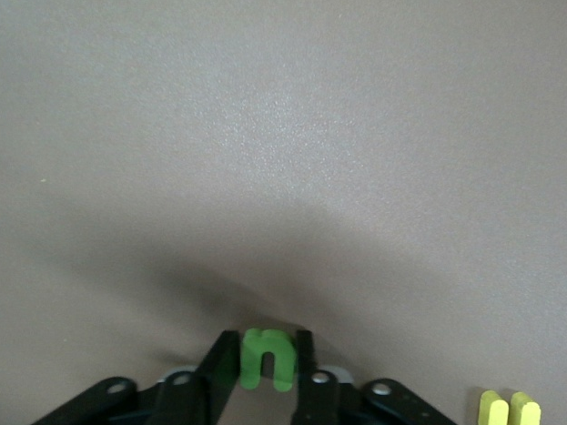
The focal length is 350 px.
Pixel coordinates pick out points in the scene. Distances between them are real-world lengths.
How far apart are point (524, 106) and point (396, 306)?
105 mm

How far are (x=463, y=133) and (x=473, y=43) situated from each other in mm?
39

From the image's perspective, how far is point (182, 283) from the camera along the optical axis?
0.15m

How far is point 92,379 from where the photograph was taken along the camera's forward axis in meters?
0.15

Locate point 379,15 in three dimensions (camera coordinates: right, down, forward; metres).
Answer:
(0.041, -0.084, 0.150)

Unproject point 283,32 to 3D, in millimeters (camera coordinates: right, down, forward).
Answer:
(0, -76, 150)

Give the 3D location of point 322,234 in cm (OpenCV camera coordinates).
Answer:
(1.7, 1.0, 15.4)

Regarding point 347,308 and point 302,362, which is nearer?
point 302,362

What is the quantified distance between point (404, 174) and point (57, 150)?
5.88 inches

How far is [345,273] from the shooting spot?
6.11 inches

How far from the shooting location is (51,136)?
149 mm

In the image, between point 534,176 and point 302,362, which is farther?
point 534,176

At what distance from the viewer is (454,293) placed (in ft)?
0.51

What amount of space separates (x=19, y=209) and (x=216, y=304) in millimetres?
93

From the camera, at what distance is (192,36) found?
149 millimetres

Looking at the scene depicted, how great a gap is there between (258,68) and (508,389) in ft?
0.60

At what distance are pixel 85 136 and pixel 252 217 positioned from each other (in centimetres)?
7.9

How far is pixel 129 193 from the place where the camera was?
15.1 centimetres

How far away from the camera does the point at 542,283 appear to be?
0.16 meters

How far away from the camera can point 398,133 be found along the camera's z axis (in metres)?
0.15
